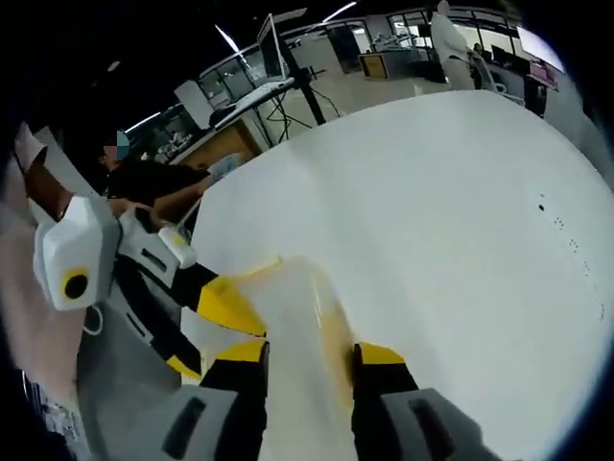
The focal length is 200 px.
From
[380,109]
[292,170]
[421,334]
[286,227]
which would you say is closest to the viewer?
[421,334]

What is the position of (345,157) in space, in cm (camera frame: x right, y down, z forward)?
(6.8, -15.9, 33.7)

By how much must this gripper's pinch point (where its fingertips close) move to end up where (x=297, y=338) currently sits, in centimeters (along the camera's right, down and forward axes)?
(-2.2, 3.9, 6.0)

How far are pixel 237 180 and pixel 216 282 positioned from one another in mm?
398

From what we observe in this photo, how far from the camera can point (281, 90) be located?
473mm

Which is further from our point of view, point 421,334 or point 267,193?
point 267,193

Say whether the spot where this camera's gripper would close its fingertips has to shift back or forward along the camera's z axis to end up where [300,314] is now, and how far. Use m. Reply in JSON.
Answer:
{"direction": "forward", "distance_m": 0.074}

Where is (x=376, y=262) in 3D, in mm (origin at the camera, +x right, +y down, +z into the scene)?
(72, 19, 204)

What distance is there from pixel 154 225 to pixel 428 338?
0.235 m

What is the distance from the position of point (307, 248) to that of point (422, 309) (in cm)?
15.1

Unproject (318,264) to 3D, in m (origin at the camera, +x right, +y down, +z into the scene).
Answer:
(0.011, 0.023, 0.229)

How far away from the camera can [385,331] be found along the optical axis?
162mm

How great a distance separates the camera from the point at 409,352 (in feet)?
0.466

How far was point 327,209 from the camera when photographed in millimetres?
274

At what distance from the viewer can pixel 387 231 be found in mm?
220

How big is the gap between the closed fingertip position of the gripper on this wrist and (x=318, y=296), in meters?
0.080

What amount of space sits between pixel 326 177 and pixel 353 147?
0.100 metres

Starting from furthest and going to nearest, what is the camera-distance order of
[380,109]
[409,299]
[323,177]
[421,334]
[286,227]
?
[380,109]
[323,177]
[286,227]
[409,299]
[421,334]

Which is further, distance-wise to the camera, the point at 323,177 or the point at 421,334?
the point at 323,177

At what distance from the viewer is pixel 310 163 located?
364 millimetres

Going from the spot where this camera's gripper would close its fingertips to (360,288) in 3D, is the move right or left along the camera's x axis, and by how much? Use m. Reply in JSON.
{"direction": "right", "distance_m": 0.041}

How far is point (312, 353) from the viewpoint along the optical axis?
0.173 m

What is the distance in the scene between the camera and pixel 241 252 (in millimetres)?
290

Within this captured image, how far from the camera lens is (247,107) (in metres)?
0.472

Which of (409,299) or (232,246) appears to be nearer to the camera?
(409,299)

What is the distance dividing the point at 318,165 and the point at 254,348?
12.89 inches

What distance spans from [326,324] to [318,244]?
0.098 metres
